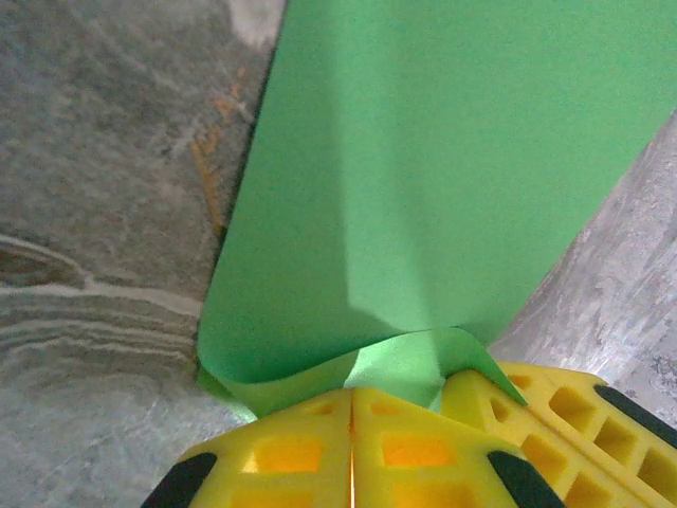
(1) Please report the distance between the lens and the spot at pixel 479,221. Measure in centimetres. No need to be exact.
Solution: Approximately 9 centimetres
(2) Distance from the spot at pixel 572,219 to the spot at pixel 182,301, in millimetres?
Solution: Approximately 107 millimetres
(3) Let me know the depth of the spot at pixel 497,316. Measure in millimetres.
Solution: Approximately 122 millimetres
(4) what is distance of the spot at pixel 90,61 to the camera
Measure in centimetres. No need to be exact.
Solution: Approximately 3 centimetres
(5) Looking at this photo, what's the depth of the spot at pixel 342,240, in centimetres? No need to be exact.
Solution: Approximately 6 centimetres
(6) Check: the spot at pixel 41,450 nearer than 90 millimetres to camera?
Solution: Yes
